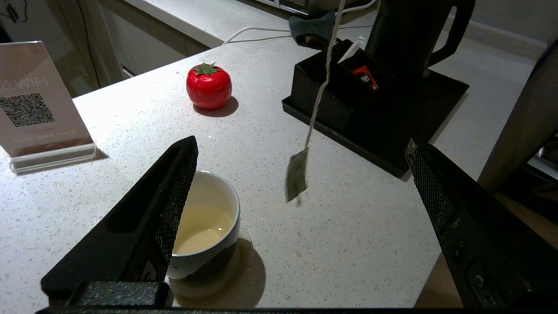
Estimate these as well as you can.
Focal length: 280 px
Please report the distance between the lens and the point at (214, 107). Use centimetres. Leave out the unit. 48.8
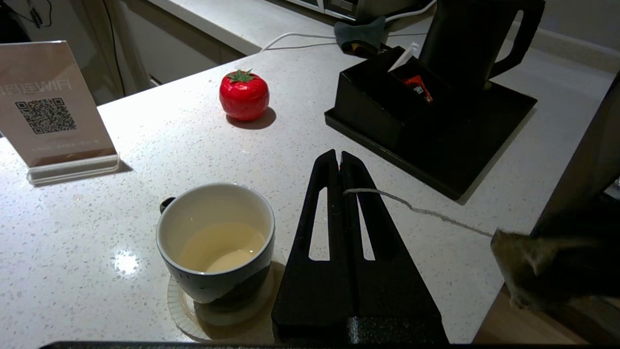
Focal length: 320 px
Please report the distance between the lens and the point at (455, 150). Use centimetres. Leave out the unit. 48.0
